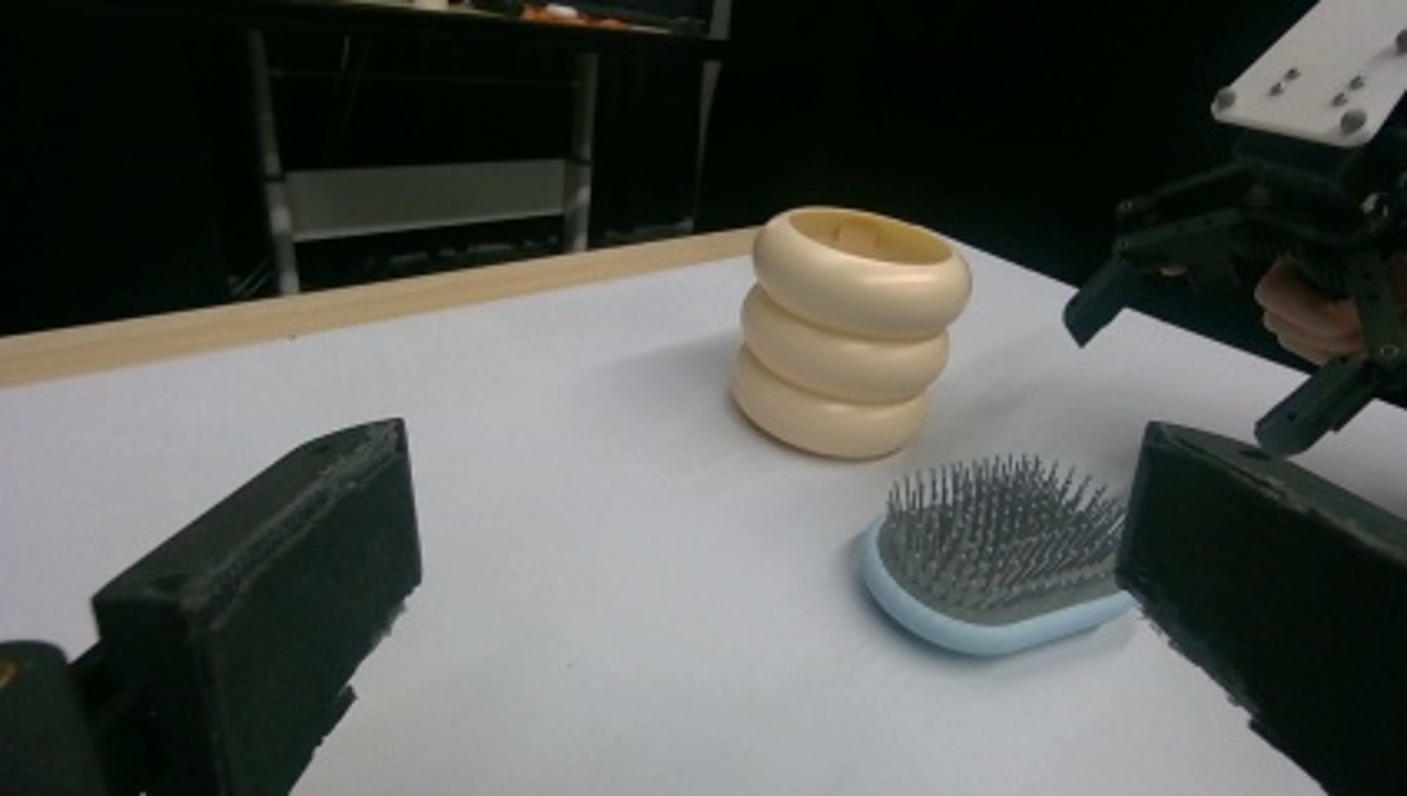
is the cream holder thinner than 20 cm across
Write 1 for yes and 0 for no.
1
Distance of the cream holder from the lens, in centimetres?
30.2
